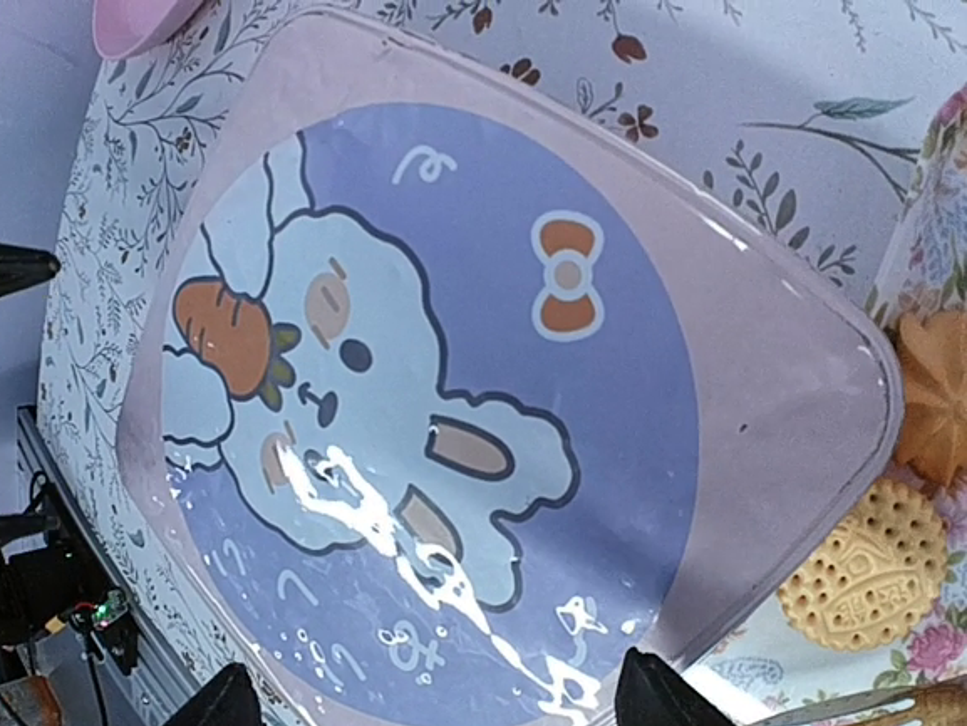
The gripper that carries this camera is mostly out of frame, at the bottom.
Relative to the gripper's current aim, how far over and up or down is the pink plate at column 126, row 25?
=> Left by 22.0 cm / up by 19.8 cm.
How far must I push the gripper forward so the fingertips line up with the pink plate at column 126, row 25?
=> 33.2 cm.
